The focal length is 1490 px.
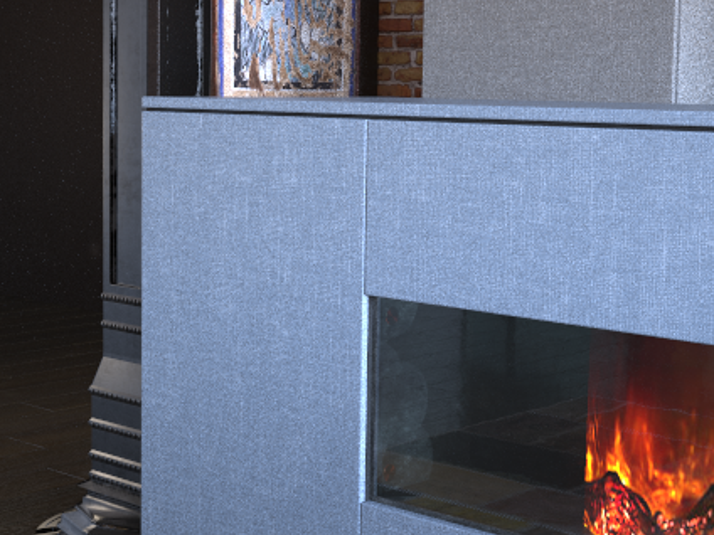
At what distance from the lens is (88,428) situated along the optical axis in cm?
372

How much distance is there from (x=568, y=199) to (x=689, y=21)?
268cm

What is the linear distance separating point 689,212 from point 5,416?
8.16ft

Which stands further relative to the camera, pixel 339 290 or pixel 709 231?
pixel 339 290

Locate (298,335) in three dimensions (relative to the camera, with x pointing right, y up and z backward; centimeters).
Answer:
(-9, -10, -219)

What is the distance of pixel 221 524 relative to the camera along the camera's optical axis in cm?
234

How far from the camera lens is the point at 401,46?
19.4 feet

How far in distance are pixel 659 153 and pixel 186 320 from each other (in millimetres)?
888

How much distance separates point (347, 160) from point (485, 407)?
40 centimetres

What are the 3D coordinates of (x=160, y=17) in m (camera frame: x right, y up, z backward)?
(-0.35, 0.44, -2.63)

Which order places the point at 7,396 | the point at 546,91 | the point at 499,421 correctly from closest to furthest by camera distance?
the point at 499,421
the point at 7,396
the point at 546,91

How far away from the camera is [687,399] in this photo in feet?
5.88

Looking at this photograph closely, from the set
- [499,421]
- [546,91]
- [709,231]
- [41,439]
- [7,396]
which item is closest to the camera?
[709,231]

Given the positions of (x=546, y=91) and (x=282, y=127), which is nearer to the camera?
(x=282, y=127)

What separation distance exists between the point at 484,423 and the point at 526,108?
43cm

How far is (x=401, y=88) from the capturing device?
593 centimetres

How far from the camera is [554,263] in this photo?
1880 mm

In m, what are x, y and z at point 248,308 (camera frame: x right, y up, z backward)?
(-0.16, -0.06, -2.26)

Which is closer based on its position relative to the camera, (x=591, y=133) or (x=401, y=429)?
(x=591, y=133)

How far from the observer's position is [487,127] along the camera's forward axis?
1.93m

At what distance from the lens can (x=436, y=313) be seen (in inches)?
80.3

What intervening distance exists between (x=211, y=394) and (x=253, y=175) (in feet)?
1.18

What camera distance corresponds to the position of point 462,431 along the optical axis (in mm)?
2026
